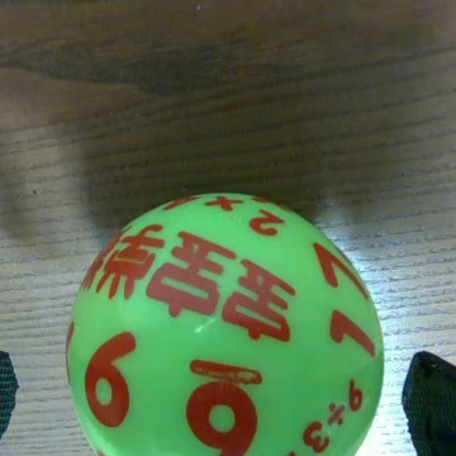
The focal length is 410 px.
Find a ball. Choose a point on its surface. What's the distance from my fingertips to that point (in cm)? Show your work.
Where the fingertips would meet: pixel (198, 374), depth ≈ 9.5 cm
Ball: pixel (226, 354), depth ≈ 6.1 cm
Forward = object depth - fingertip depth = 6.1 - 9.5 = -3.4 cm
Right of the fingertips ≈ 0.4 cm
Down from the fingertips ≈ -1.5 cm
Total distance = sqrt(forward^2 + right^2 + down^2) = sqrt((-3.4)^2 + 0.4^2 + (-1.5)^2) = 3.7 cm
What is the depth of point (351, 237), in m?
0.117
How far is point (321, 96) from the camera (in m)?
0.104
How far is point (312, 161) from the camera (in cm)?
11.0
